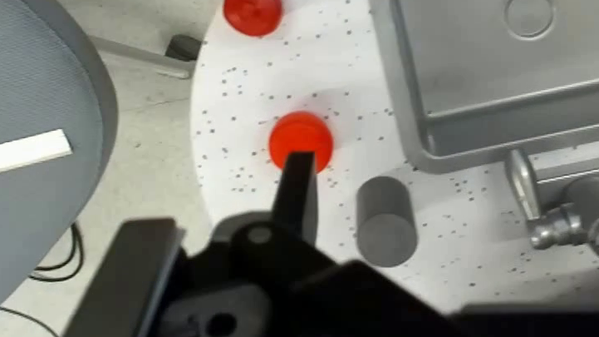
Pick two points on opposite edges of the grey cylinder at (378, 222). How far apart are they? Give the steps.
Real size ≈ 4.0 cm
Edge pixels: (356, 222), (414, 222)
Apparent size = 414 - 356 = 58 px
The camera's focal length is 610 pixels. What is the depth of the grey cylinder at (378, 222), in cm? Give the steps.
Depth = focal length × real size / apparent size = 610 × 4.0 / 58 = 42.1 cm
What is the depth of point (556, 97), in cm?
51.0
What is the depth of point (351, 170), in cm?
47.3
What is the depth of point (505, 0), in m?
0.50
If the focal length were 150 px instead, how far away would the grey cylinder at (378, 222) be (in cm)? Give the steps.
Depth = focal length × real size / apparent size = 150 × 4.0 / 58 = 10.3 cm
